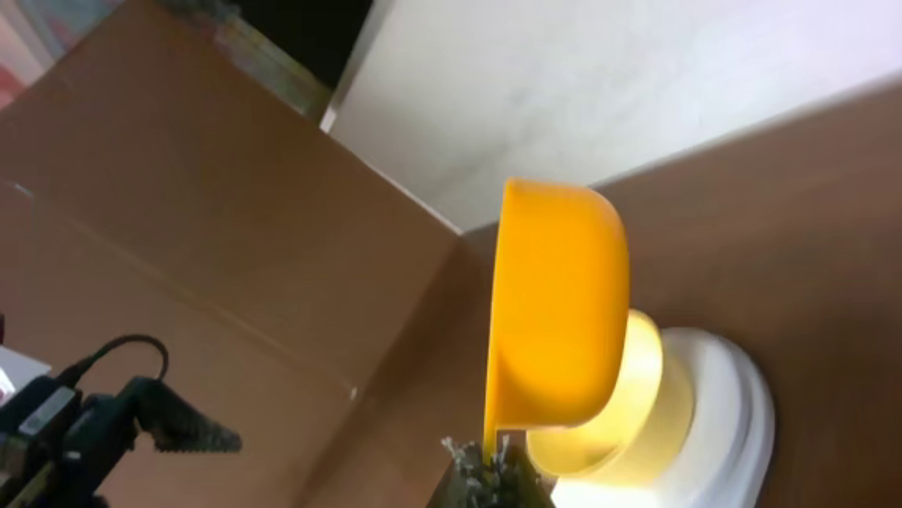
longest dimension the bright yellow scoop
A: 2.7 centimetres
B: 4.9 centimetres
B
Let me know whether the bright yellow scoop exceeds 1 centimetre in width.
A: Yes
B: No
A
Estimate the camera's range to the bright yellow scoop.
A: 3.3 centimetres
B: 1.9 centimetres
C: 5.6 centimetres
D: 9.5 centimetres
D
